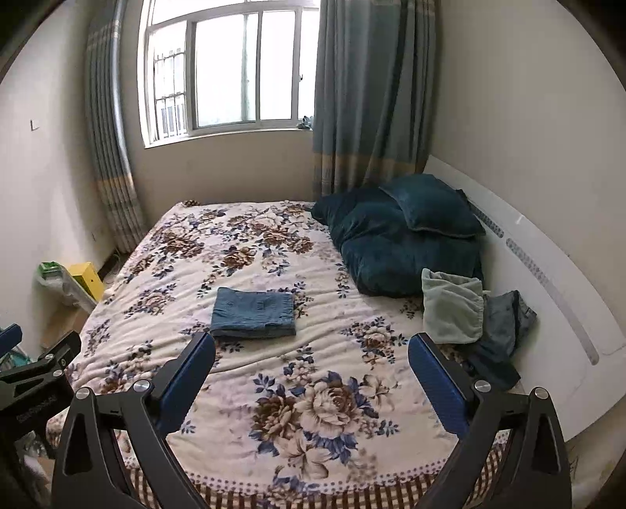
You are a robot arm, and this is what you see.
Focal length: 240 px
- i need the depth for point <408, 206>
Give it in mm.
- approximately 1001 millimetres
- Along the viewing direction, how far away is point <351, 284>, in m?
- approximately 0.998 metres
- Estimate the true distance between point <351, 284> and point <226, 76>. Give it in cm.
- approximately 168.6 centimetres
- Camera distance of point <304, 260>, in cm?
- approximately 110.8 centimetres
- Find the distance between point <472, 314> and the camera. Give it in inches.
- approximately 27.7 inches
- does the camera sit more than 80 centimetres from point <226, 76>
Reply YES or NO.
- YES
